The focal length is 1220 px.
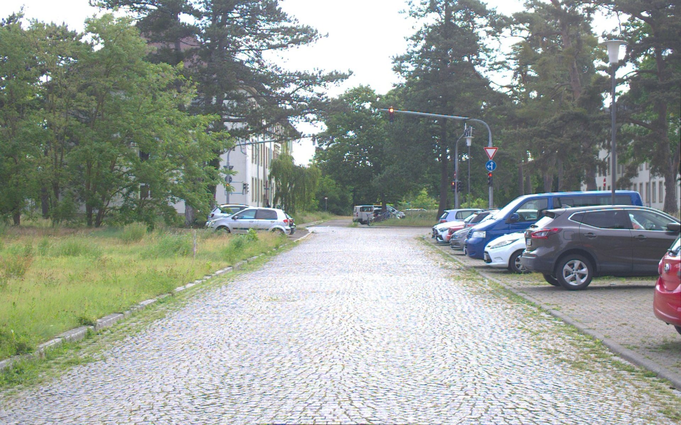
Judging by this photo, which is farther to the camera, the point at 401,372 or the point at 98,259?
the point at 98,259

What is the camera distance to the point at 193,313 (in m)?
18.5

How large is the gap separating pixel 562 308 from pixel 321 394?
9.95m

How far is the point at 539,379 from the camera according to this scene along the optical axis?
1088 cm

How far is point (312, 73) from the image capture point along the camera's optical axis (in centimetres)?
7978

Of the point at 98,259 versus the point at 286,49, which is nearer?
the point at 98,259

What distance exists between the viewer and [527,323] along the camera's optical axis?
16613 mm

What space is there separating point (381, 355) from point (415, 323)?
3.70 meters

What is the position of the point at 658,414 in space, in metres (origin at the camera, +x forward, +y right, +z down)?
(9.37, 2.46, 1.58)

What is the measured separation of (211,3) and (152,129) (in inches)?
1133

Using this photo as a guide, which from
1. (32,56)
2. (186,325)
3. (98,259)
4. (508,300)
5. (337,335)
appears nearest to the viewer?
(337,335)

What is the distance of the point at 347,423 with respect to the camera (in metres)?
8.57

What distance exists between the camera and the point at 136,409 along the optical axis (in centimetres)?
970

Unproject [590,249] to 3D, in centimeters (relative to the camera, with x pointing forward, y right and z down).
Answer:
(2264, 471, 76)

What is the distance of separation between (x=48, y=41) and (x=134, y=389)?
4378 cm

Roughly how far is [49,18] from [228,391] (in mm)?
45778

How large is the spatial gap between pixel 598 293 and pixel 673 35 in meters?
36.8

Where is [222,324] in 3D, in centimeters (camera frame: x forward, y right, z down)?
(1622, -154, 155)

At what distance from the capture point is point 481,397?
9671 mm

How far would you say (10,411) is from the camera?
1008 centimetres

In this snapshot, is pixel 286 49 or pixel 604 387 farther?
pixel 286 49

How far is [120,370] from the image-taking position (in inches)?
484

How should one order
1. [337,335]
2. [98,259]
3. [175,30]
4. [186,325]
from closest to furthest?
[337,335] < [186,325] < [98,259] < [175,30]
